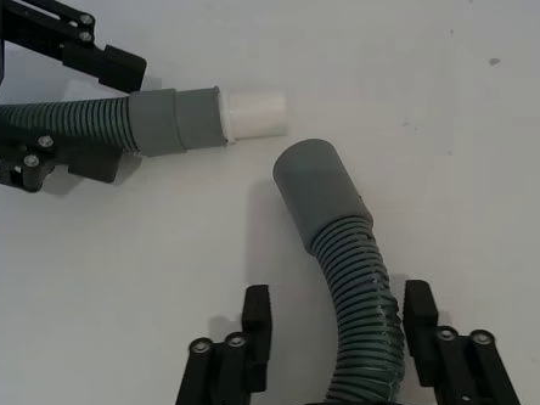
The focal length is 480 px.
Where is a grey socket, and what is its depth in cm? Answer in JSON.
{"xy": [314, 180], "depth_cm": 16.7}
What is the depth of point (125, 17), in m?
0.243
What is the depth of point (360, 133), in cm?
20.5
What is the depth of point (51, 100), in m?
0.224
